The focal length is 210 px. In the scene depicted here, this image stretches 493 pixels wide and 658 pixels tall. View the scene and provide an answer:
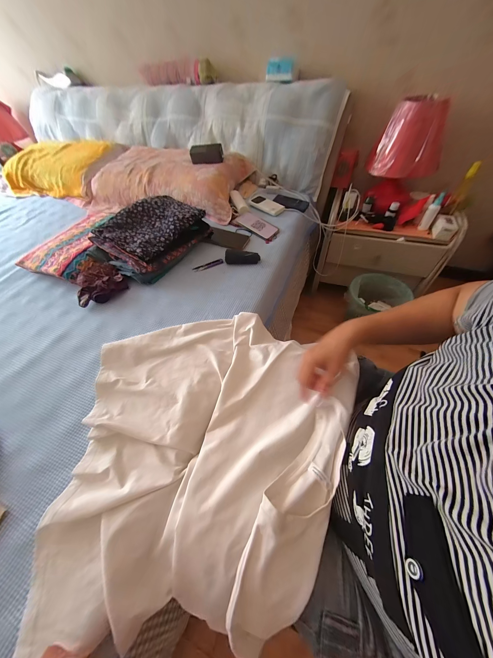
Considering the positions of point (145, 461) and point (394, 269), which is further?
point (394, 269)

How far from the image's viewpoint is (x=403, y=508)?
0.200 meters

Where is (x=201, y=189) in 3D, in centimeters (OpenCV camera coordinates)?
(-16.8, -52.1, 79.6)

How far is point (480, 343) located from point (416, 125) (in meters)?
0.925

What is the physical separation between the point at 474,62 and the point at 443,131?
0.487 feet

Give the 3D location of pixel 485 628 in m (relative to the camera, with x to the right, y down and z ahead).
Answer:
(0.152, 0.190, 0.135)

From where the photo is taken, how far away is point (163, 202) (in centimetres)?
70.6

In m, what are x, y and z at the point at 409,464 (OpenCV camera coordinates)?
(0.162, 0.135, 0.212)

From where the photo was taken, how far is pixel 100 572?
0.292m

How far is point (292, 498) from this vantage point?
32.8cm

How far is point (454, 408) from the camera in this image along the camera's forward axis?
0.209m

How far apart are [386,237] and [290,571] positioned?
1.085 metres

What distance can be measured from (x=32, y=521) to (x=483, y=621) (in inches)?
20.86

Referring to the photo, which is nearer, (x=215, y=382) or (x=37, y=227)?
(x=215, y=382)

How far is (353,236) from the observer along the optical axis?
0.940 meters

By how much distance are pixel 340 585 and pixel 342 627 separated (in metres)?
0.036

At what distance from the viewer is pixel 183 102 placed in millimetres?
967

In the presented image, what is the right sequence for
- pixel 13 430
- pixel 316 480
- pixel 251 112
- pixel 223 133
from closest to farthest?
pixel 316 480
pixel 13 430
pixel 251 112
pixel 223 133

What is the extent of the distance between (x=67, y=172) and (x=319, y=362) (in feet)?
4.495

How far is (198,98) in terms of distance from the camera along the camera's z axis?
970 mm

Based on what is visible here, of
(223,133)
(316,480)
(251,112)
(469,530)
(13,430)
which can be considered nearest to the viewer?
(469,530)

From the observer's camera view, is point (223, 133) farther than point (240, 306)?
Yes

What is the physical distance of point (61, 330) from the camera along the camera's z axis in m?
0.553
